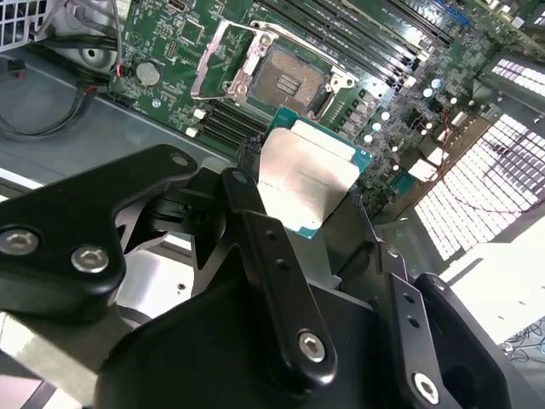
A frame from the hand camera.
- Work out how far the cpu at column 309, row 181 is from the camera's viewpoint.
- roughly 15.6 cm
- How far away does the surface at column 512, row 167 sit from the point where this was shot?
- roughly 25.1 cm
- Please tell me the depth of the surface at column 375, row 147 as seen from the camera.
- roughly 33.7 cm
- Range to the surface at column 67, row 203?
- roughly 7.4 cm
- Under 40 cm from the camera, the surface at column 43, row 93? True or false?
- true
